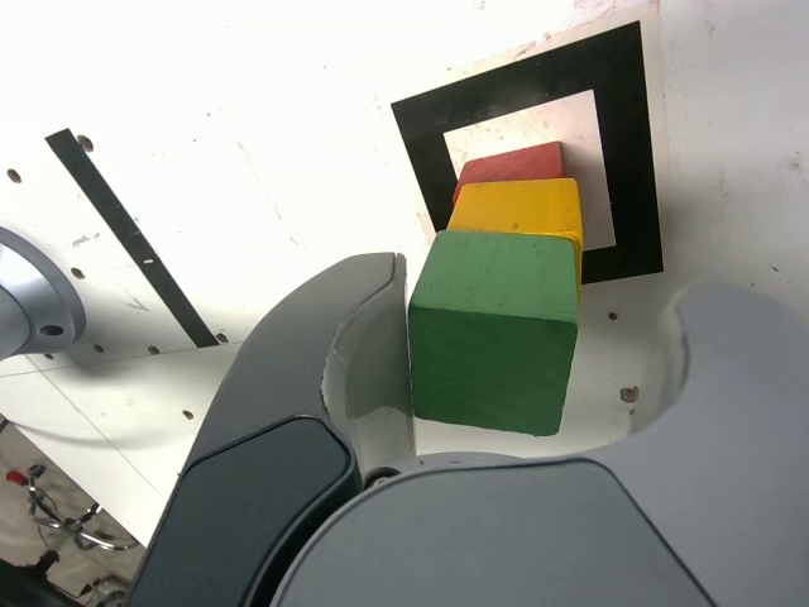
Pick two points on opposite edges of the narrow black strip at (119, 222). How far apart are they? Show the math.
Physical size ≈ 14.8 cm
Endpoints: (56, 133), (207, 346)
Size in pixels = √((207 - 56)² + (346 - 133)²) = 261 px
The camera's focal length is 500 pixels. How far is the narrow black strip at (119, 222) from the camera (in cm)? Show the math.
Depth = focal length × physical size / size in pixels = 500 × 14.8 / 261 = 28.4 cm
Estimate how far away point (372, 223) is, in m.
0.246
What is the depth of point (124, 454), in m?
0.457
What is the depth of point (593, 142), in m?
0.199
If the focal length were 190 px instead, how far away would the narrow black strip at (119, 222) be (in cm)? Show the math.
Depth = focal length × physical size / size in pixels = 190 × 14.8 / 261 = 10.8 cm
